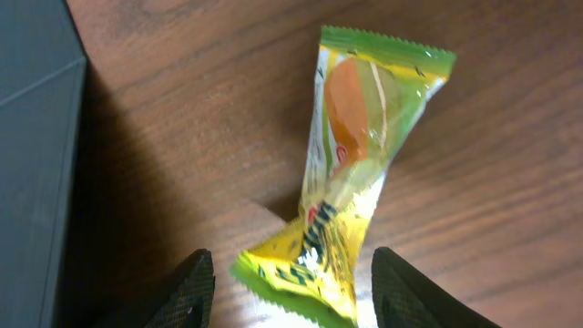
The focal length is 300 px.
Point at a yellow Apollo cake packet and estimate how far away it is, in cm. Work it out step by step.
Pixel: (381, 73)
Endpoints: (288, 309), (390, 37)
Apparent size = √((390 - 288)² + (309 - 37)²) = 290 px
Actual size ≈ 12.4 cm
Depth = focal length · actual size / apparent size = 300 · 12.4 / 290 = 12.8 cm
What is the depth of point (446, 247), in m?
0.14
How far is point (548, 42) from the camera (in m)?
0.12
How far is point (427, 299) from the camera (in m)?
0.06
